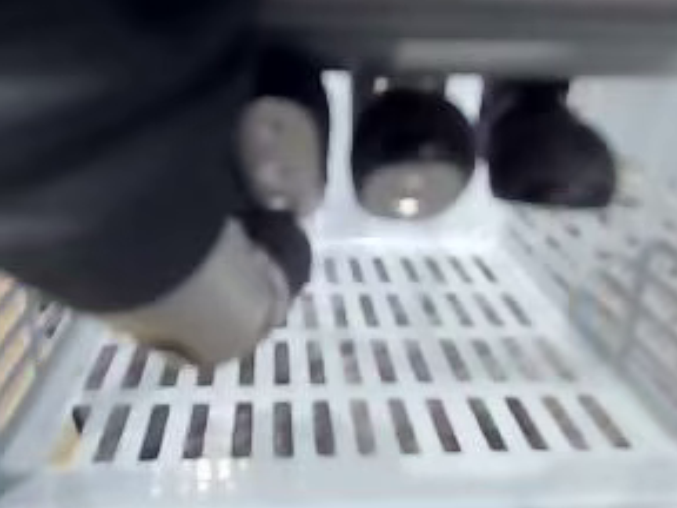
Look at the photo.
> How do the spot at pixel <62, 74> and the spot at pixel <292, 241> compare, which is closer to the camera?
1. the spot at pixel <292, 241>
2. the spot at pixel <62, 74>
2
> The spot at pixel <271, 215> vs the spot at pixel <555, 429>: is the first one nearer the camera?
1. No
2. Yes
2
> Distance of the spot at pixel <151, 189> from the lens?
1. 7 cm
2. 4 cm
1
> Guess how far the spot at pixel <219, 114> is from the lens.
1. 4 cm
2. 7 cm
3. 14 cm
2
